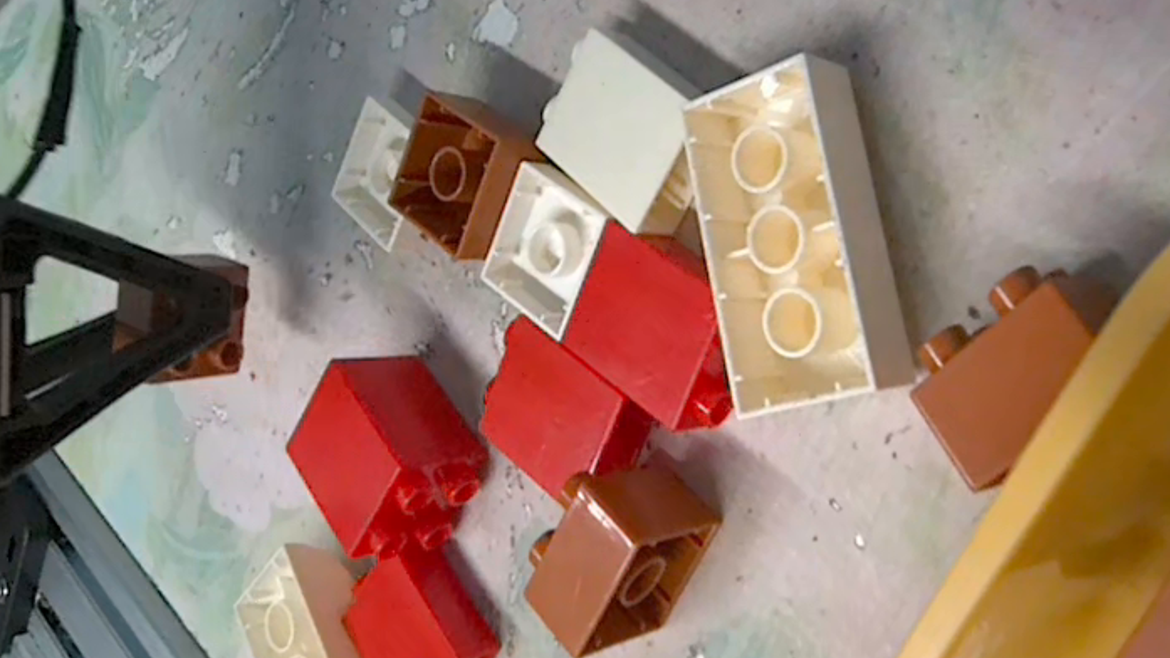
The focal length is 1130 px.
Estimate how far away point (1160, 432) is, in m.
0.162
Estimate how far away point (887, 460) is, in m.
0.232
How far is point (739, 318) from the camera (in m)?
0.236
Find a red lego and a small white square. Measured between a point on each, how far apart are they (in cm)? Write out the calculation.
Red lego: pixel (386, 449), depth: about 28.8 cm
Small white square: pixel (610, 128), depth: about 26.7 cm
Difference in the image plane: about 9.4 cm
Depth difference = 28.8 - 26.7 = 2.1 cm
Straight-line distance = sqrt(difference in the image plane^2 + depth difference^2) = sqrt(9.4^2 + 2.1^2) = 9.6 cm
